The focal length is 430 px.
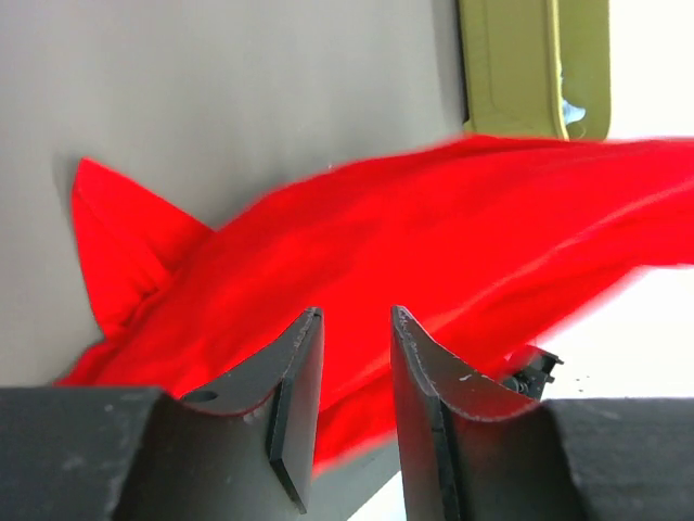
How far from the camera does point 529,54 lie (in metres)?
0.612

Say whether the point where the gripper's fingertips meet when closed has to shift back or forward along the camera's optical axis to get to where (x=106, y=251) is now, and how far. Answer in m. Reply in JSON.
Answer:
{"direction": "forward", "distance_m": 0.191}

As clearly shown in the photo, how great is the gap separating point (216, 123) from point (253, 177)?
2.48 inches

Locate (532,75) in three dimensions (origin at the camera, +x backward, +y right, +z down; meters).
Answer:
(-0.615, 0.264, -0.272)

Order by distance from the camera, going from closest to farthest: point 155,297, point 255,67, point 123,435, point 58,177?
point 123,435 < point 58,177 < point 155,297 < point 255,67

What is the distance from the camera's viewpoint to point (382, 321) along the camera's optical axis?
299 mm

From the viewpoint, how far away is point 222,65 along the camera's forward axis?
16.05 inches

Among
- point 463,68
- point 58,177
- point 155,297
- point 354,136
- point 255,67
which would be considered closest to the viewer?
point 58,177

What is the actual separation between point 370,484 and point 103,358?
0.415 metres

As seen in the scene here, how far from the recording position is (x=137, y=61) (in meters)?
0.352

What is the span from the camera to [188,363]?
1.014ft

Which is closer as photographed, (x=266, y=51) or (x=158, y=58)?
(x=158, y=58)

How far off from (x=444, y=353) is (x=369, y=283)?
0.703 ft

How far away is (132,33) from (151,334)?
0.819ft

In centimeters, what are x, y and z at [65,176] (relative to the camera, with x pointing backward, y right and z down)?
(-32.0, -21.9, -6.5)

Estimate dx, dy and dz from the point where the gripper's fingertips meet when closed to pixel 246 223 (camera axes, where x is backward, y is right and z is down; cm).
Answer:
(-23.9, -9.8, -5.4)

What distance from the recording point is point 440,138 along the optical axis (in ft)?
2.236

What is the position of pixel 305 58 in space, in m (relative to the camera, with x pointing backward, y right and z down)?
(-0.478, -0.054, -0.230)

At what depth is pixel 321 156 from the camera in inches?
19.79

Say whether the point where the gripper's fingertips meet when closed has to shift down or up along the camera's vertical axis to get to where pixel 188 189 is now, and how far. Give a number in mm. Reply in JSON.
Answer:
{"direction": "up", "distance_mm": 85}

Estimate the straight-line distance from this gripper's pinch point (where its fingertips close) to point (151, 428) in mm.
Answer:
117

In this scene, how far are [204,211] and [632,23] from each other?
811 mm

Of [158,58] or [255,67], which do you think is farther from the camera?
[255,67]

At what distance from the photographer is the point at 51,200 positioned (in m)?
0.315

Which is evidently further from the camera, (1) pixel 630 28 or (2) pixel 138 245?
(1) pixel 630 28

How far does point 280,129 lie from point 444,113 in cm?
33.5

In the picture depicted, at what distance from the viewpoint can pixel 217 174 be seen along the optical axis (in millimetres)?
410
